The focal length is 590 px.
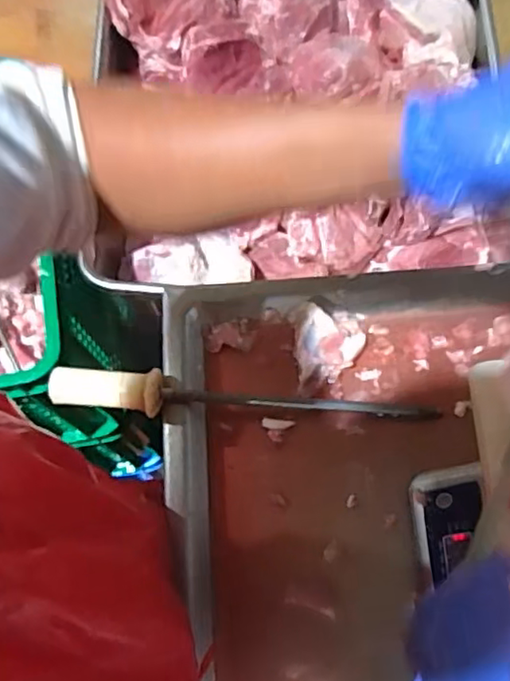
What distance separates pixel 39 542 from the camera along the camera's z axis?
28.2 centimetres

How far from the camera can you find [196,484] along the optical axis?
24.63 inches

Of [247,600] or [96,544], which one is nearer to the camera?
[96,544]

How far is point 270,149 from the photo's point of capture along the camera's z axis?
1.168 ft

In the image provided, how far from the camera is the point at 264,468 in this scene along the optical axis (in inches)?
24.51

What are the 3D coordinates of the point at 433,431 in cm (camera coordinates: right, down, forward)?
(19.2, 9.9, 61.1)

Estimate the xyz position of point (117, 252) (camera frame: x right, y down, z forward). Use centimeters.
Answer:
(-21.1, -13.0, 103.5)

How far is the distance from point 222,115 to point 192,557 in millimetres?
404

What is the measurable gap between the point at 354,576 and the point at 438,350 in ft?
0.872

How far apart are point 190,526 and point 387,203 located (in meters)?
0.662

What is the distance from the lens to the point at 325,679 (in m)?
0.519

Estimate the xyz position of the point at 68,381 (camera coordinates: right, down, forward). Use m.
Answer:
(-0.181, 0.047, 0.630)

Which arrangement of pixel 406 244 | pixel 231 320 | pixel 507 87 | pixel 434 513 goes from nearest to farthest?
pixel 507 87
pixel 434 513
pixel 231 320
pixel 406 244

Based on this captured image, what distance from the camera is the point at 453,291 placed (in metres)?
0.674

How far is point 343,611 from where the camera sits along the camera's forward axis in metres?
0.544

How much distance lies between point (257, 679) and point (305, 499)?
0.582 ft

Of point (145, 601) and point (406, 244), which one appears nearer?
point (145, 601)

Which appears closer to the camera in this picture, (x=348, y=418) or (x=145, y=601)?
(x=145, y=601)

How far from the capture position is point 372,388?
63.8 centimetres

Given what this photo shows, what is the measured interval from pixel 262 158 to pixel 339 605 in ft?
1.357

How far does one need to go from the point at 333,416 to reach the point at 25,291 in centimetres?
63.5

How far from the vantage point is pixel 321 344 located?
649mm

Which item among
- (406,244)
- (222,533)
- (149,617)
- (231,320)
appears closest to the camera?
(149,617)
